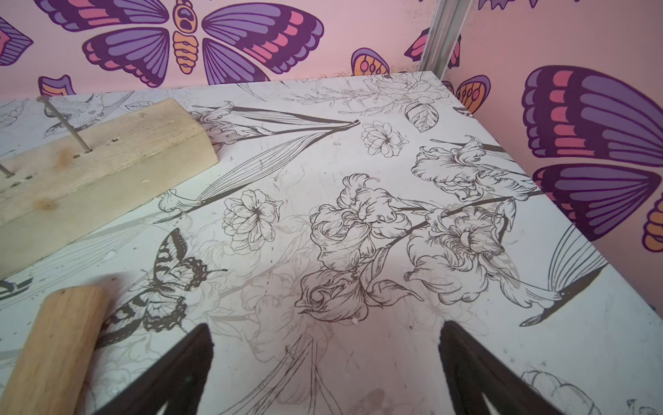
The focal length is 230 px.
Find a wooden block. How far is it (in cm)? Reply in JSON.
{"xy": [70, 191], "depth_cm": 18.2}
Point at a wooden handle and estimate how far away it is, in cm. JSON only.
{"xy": [51, 344], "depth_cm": 13.6}
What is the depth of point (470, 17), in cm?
35.0
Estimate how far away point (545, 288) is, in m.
0.18
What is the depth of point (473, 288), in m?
0.18
